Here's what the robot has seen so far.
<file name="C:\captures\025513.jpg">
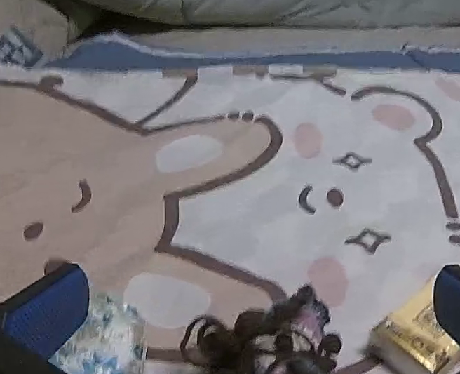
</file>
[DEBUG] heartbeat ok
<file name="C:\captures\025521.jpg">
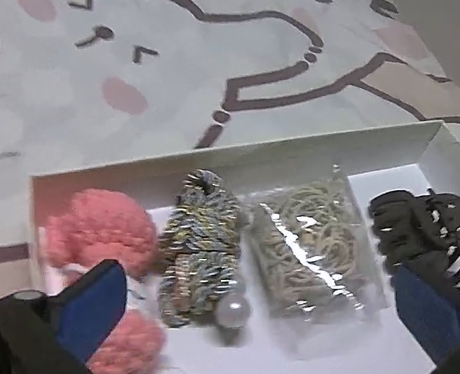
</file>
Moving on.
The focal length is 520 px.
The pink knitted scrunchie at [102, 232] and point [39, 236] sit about 3.9 cm from each other.
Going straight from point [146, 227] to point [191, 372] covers 8.6 cm.
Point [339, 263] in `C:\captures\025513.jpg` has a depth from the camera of 39.5 cm.
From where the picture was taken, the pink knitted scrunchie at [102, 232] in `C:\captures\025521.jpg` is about 27.0 cm away.
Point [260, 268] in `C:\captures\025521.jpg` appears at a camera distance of 33.2 cm.
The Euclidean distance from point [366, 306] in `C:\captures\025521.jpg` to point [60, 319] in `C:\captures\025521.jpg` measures 25.9 cm.
